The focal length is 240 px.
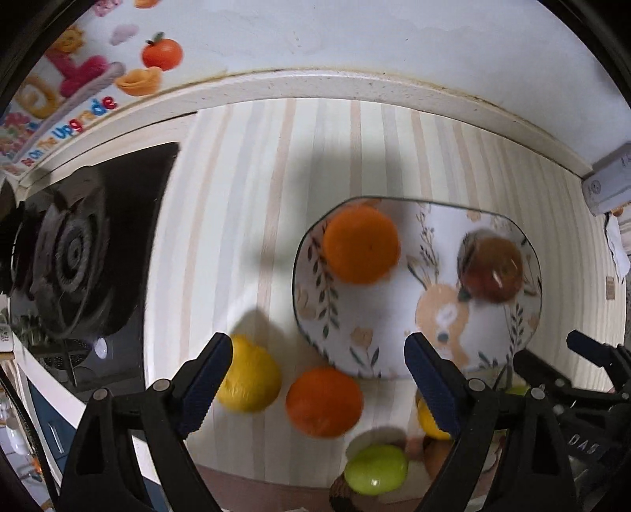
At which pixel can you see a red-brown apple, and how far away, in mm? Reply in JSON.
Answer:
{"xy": [493, 270], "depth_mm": 161}

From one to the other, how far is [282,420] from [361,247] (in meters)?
0.182

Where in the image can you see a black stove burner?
(71, 252)

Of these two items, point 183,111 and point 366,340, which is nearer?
point 366,340

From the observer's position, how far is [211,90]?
0.232m

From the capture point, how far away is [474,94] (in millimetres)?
207

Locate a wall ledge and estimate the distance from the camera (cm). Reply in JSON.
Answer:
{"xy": [355, 85], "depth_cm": 23.1}

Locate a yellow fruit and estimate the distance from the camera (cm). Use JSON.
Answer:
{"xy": [249, 378], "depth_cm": 15.9}

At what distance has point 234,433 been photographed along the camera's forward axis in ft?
0.662

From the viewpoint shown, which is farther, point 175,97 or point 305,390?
point 175,97

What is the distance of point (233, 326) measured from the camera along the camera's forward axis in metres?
0.220

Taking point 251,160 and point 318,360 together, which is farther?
point 251,160

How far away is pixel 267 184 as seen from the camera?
24.1cm

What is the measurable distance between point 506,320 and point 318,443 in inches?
9.47

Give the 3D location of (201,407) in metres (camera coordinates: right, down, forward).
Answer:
(-0.044, 0.053, 0.073)

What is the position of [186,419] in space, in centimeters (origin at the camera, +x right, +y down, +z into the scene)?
(-4.4, 5.1, 6.0)

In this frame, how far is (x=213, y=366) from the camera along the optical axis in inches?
3.49

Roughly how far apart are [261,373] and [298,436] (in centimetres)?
10.1

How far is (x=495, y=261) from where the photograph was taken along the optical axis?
0.161m

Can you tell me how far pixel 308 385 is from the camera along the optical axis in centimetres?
17.0

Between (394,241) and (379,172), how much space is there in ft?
0.346
